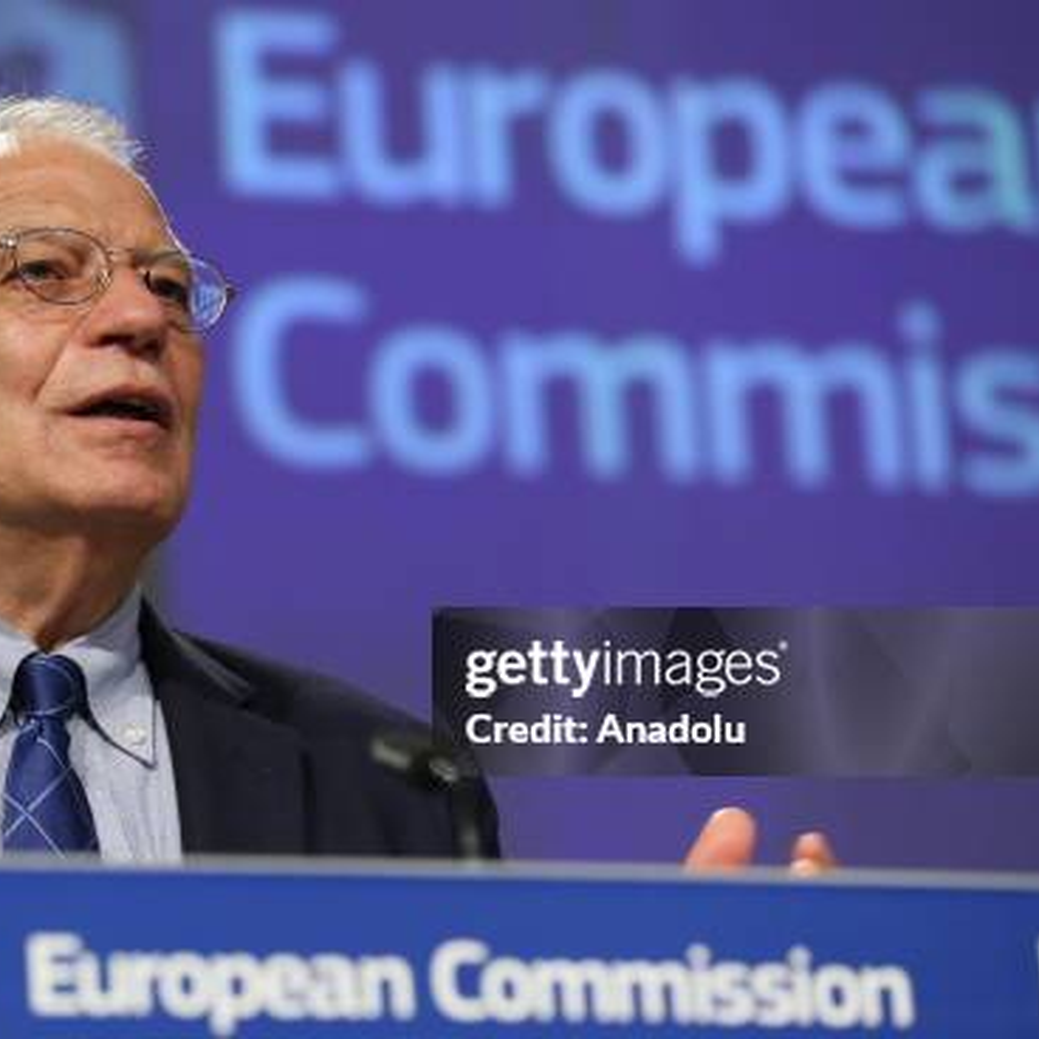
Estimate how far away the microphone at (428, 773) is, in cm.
256.8
